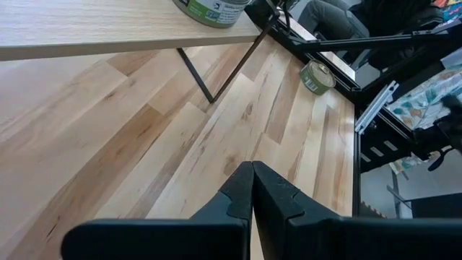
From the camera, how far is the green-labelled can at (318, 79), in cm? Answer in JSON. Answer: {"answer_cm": 56.0}
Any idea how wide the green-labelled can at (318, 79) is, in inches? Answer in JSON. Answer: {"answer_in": 3.1}
